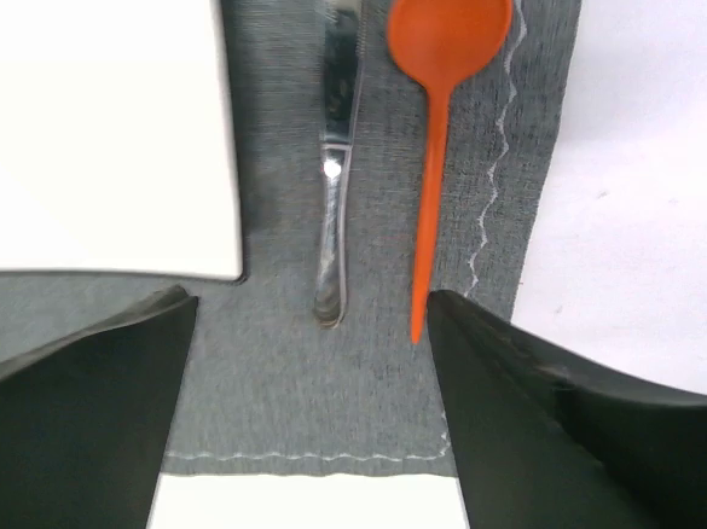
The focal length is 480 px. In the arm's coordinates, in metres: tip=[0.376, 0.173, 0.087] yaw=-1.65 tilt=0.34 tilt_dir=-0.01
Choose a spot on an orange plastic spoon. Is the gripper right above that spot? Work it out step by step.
Orange plastic spoon: pixel (450, 16)
Spot straight below the gripper: (315, 197)
Offset right in the picture ~ 0.046 m
Offset up in the picture ~ 0.074 m
Picture right, in the arm's axes = (cos(yaw), sin(yaw)) = (cos(-1.65), sin(-1.65)) = (-0.079, -0.997)
Picture up, in the arm's axes = (-sin(yaw), cos(yaw)) = (0.997, -0.079)
Move = offset right * picture right + offset up * picture up = 0.046 * (-0.079, -0.997) + 0.074 * (0.997, -0.079) = (0.070, -0.052) m
New position = tip + move = (0.376, 0.173) + (0.070, -0.052) = (0.446, 0.121) m
Distance to move = sqrt(0.070**2 + (-0.052)**2) = 0.087 m
Lined up (within 0.02 m)? 0.087 >= 0.02, so no
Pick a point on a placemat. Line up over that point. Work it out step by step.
Placemat: pixel (287, 395)
Spot straight below the gripper: (315, 197)
Offset right in the picture ~ -0.017 m
Offset up in the picture ~ -0.131 m
Picture right, in the arm's axes = (cos(yaw), sin(yaw)) = (cos(-1.65), sin(-1.65)) = (-0.079, -0.997)
Picture up, in the arm's axes = (-sin(yaw), cos(yaw)) = (0.997, -0.079)
Move = offset right * picture right + offset up * picture up = -0.017 * (-0.079, -0.997) + (-0.131) * (0.997, -0.079) = (-0.129, 0.027) m
New position = tip + move = (0.376, 0.173) + (-0.129, 0.027) = (0.247, 0.200) m
Distance to move = sqrt((-0.129)**2 + 0.027**2) = 0.132 m
Lined up before moving (within 0.02 m)? 0.132 >= 0.02, so no
